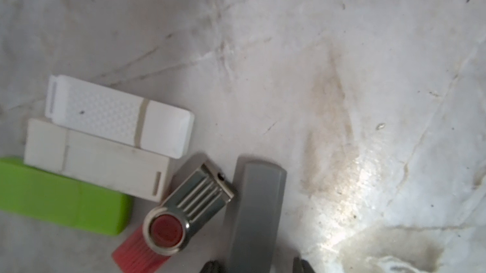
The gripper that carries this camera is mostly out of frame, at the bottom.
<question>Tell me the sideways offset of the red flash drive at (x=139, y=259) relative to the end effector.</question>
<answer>left: 1.8 inches</answer>
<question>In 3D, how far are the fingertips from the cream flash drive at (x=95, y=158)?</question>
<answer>about 3.0 inches</answer>
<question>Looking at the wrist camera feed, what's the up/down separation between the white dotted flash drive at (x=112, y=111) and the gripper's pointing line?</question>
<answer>up: 2.5 inches</answer>
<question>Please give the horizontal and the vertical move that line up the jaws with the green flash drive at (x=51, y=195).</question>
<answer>left: 2.9 inches, then up: 1.5 inches</answer>
